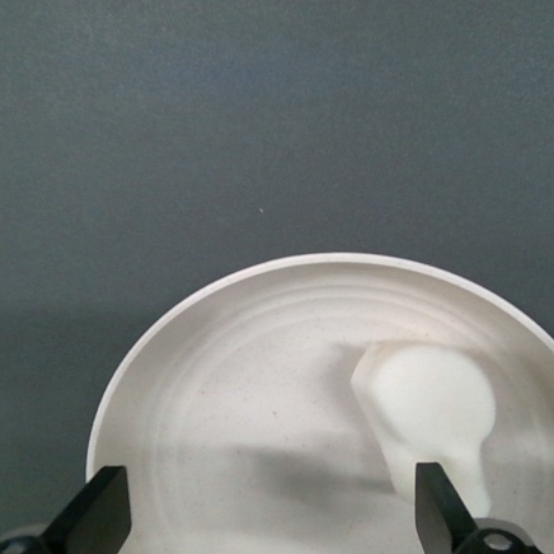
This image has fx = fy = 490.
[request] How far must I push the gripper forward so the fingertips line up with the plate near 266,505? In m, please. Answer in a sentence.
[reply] The plate near 266,505 lies ahead of the gripper tips, along the gripper axis, by 0.046 metres.
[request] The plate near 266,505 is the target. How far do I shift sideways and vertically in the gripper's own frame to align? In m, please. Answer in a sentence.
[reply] To line the gripper up with the plate near 266,505 in its own frame, it should move 0.007 metres to the left and 0.026 metres down.
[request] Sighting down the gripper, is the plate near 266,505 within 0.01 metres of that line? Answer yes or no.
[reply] no
